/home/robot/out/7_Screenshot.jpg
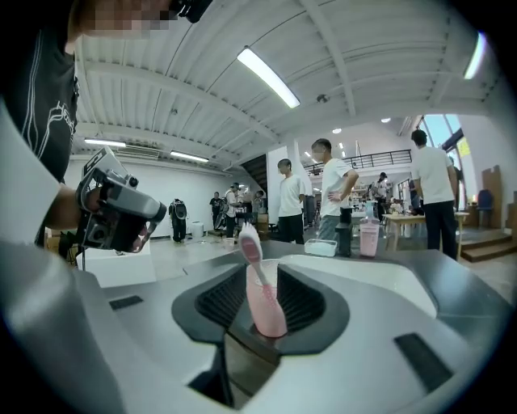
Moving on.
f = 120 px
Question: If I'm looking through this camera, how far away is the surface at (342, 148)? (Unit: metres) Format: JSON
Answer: {"estimate_m": 4.54}

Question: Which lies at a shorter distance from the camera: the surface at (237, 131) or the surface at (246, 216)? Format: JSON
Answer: {"estimate": "surface at (237, 131)"}

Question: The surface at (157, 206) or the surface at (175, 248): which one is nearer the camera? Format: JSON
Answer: {"estimate": "surface at (157, 206)"}

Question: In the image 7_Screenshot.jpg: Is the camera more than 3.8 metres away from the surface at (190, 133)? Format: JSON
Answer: {"estimate": false}

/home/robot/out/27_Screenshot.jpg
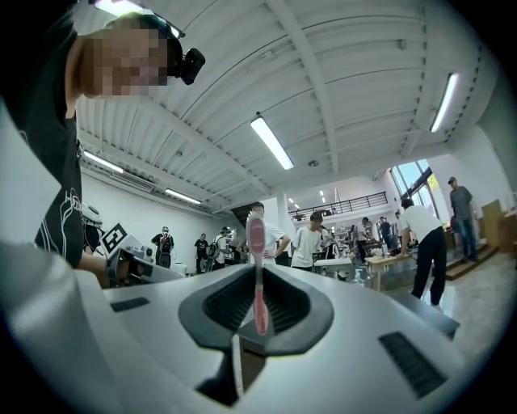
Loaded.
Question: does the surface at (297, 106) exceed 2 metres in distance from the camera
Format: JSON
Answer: {"estimate": false}

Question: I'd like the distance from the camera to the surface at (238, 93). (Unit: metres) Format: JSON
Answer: {"estimate_m": 1.17}

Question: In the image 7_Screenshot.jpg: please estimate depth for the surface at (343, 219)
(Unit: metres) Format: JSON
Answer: {"estimate_m": 0.37}

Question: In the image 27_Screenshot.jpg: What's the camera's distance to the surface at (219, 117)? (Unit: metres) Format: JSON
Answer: {"estimate_m": 1.48}

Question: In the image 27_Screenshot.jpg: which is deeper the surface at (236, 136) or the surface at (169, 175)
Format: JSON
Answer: {"estimate": "surface at (169, 175)"}

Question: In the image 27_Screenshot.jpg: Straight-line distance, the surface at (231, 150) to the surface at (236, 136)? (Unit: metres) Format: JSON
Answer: {"estimate_m": 0.34}

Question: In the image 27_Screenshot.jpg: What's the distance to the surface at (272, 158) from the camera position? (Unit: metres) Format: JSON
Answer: {"estimate_m": 2.35}

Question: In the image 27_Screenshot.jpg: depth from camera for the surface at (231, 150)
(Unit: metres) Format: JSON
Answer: {"estimate_m": 2.14}

